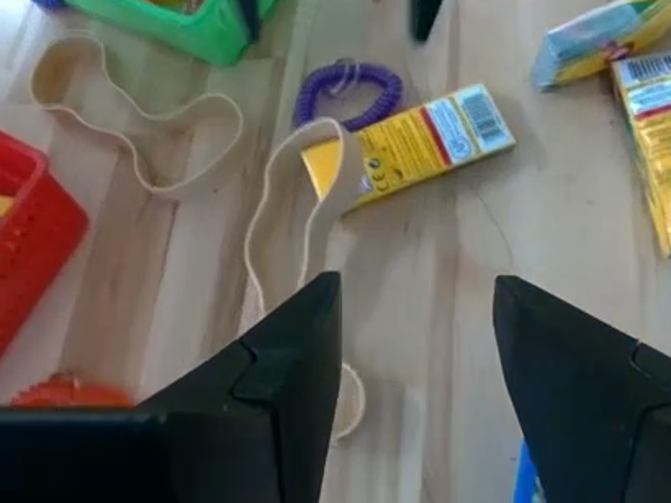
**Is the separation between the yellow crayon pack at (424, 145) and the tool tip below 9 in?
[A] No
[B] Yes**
[B] Yes

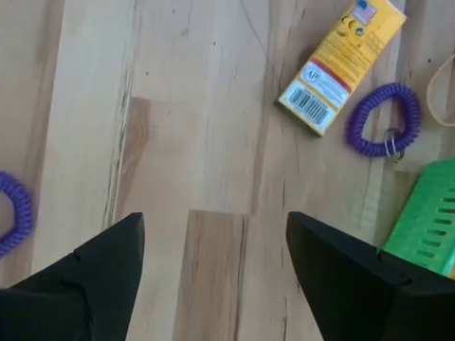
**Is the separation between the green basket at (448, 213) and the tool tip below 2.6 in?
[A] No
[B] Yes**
[A] No

